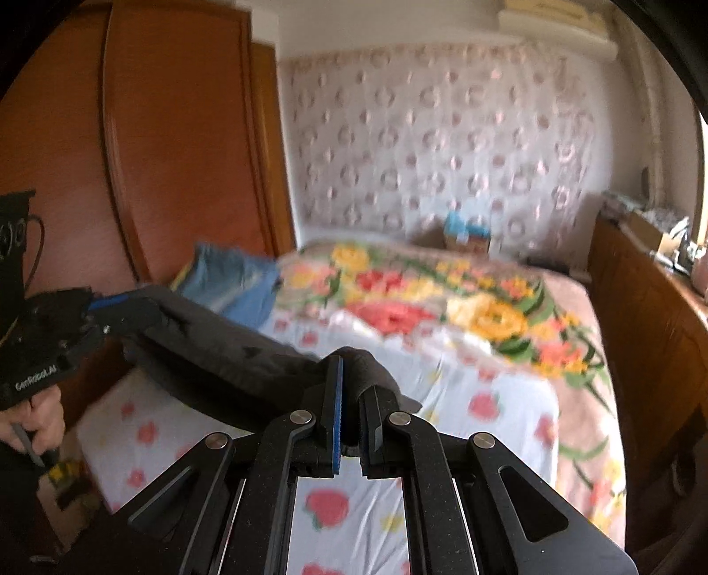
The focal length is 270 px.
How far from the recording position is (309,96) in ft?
5.677

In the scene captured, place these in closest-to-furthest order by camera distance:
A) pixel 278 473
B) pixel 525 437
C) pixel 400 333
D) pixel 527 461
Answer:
1. pixel 278 473
2. pixel 527 461
3. pixel 525 437
4. pixel 400 333

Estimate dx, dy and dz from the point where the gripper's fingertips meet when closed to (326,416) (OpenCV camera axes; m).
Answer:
(-0.007, 0.002, -0.050)

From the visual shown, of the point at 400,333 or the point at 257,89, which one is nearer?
the point at 400,333

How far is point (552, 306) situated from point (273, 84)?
7.871ft

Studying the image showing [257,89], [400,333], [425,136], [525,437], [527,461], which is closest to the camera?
[527,461]

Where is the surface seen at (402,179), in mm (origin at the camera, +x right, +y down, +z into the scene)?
(412, -823, 1840)

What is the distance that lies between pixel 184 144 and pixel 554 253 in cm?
226.3

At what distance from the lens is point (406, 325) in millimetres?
894

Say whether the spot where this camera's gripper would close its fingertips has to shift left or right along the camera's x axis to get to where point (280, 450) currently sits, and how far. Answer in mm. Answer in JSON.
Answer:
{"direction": "left", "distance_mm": 19}

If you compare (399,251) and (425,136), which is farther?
(425,136)

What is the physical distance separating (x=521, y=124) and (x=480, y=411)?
1853mm

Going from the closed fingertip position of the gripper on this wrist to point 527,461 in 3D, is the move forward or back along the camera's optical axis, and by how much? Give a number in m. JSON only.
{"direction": "forward", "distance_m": 0.096}

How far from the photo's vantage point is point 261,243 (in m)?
1.344

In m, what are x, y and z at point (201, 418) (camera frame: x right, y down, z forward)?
(-0.208, 0.180, 0.322)

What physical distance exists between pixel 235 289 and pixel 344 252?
1.007 metres

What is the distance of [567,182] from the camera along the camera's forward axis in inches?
50.00

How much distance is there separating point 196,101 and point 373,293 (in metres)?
1.094

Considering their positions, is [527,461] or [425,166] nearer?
[527,461]

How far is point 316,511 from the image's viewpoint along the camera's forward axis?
0.218m

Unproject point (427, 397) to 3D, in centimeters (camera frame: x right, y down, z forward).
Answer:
(11.1, 14.2, 33.9)

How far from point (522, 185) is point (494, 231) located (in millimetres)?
404

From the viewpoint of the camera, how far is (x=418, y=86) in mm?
1420

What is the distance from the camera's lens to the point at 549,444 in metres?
0.232

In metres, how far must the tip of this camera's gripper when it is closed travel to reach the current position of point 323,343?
0.328

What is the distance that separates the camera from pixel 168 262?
0.852m

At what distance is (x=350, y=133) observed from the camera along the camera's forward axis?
1.797 m
